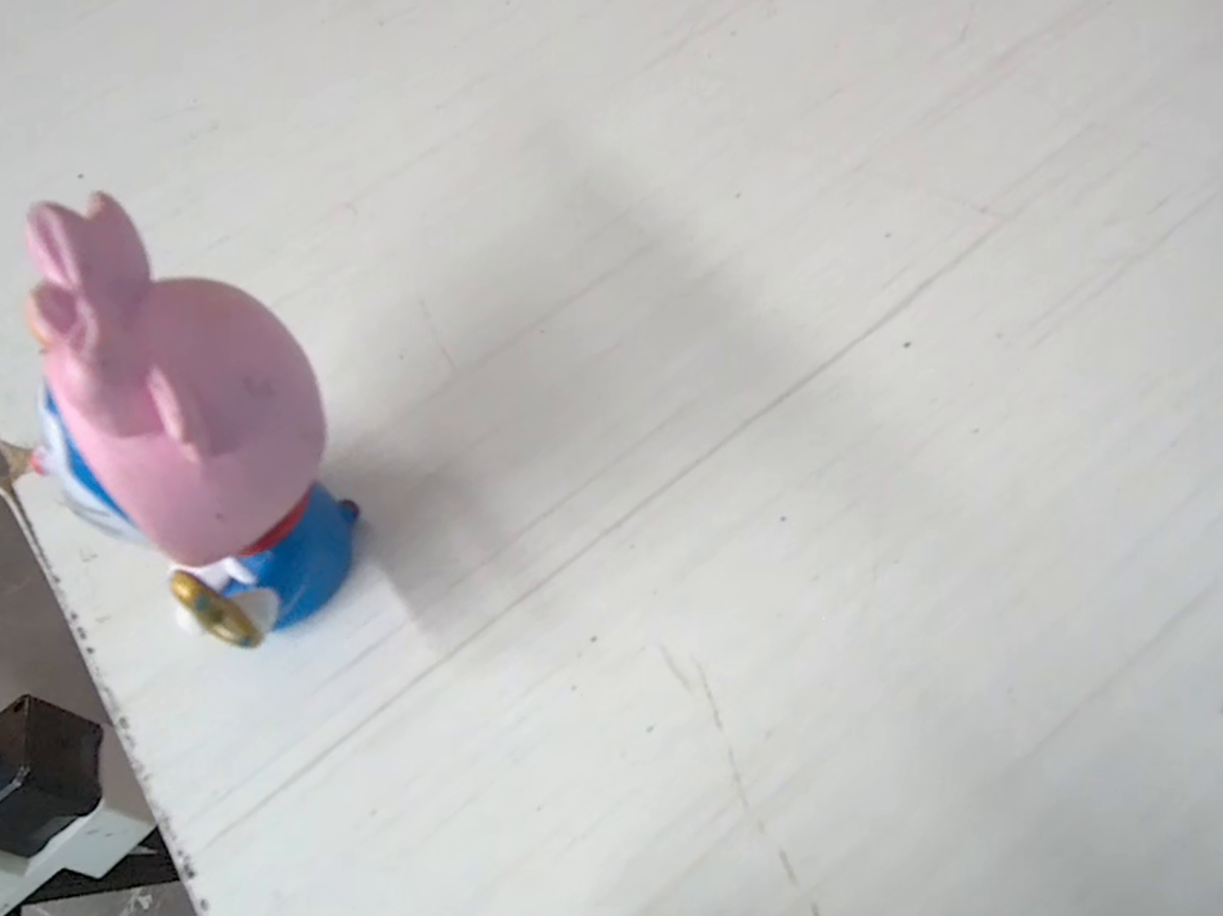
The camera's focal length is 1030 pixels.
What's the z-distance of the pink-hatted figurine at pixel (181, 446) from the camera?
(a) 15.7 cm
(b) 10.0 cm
b
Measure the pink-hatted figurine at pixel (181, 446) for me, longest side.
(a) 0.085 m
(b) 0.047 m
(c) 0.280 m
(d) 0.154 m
b
